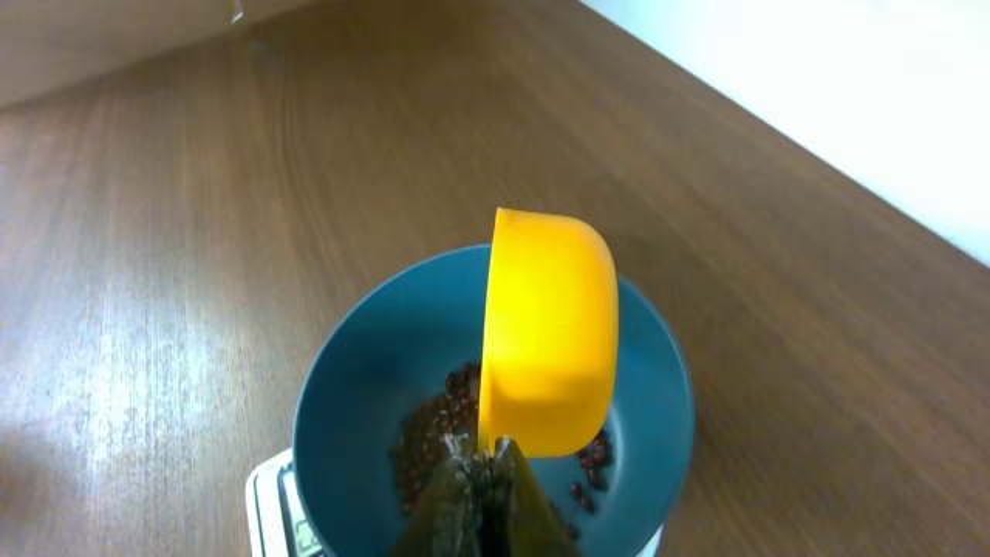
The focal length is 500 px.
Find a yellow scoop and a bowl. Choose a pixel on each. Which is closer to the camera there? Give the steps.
Yellow scoop: at (551, 307), depth: about 11.2 cm
Bowl: at (404, 339), depth: about 27.7 cm
Comparison: 11.2 < 27.7
Closer: yellow scoop
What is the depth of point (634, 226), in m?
0.40
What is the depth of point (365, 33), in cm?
69.0
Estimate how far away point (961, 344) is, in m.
0.30
